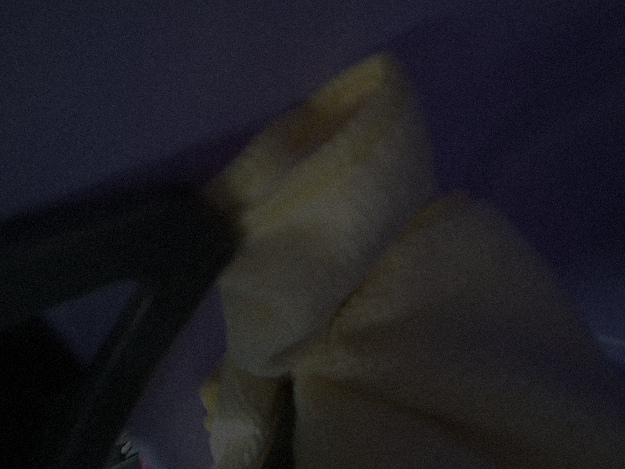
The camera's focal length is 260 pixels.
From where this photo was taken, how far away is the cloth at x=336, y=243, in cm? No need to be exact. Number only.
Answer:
5
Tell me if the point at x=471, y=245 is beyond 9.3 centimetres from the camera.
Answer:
no
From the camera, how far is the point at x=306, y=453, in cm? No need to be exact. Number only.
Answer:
6
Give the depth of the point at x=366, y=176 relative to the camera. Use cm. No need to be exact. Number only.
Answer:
5
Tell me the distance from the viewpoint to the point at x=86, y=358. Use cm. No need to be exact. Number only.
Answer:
6
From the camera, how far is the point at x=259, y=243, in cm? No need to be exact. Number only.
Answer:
6
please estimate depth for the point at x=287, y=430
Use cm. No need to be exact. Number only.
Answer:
7
